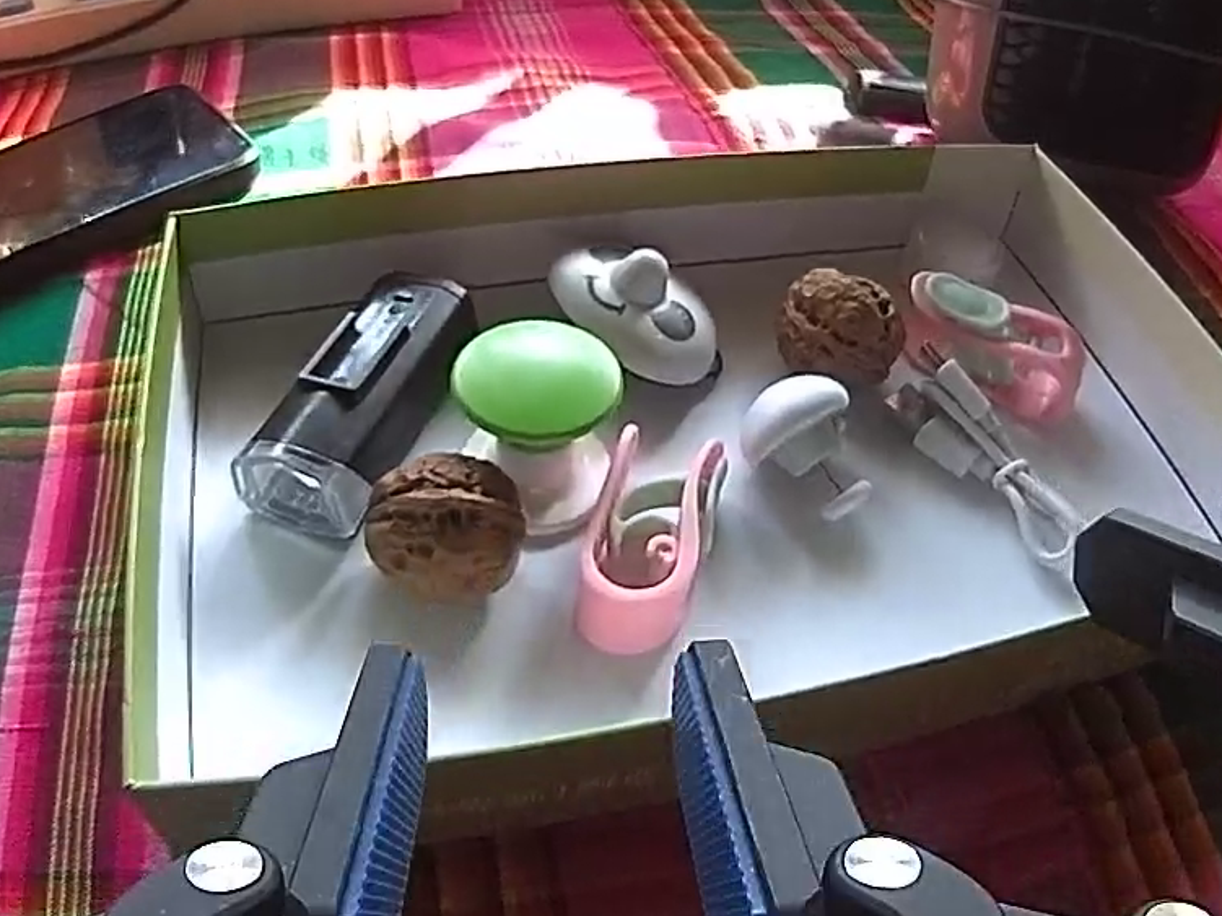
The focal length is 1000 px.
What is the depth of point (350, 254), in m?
0.243
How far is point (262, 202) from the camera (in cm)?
22.7
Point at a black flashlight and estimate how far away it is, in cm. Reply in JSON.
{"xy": [350, 392], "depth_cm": 20.0}
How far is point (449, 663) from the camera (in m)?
0.184
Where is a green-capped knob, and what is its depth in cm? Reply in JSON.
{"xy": [536, 379], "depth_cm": 19.3}
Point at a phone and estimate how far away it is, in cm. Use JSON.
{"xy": [17, 222], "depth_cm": 26.7}
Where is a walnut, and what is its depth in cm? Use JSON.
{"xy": [443, 526], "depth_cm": 18.1}
